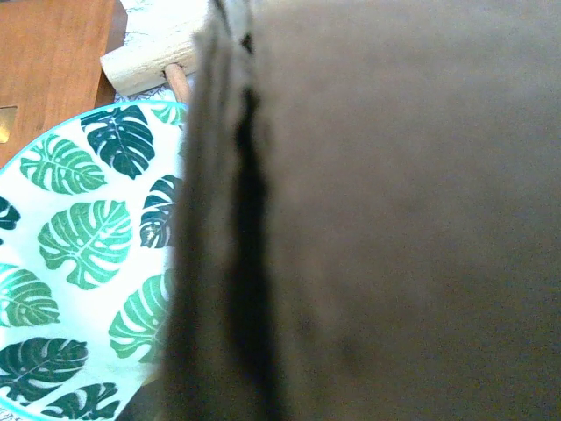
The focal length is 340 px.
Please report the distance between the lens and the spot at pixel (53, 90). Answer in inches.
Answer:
~8 inches
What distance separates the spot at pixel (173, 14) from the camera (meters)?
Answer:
~0.25 meters
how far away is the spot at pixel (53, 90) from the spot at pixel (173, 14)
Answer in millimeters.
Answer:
~102 millimeters
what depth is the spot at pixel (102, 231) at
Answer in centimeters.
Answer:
~17 centimeters
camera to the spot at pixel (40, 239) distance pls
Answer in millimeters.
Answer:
~150 millimeters
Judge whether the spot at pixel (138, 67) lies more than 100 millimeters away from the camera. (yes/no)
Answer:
yes
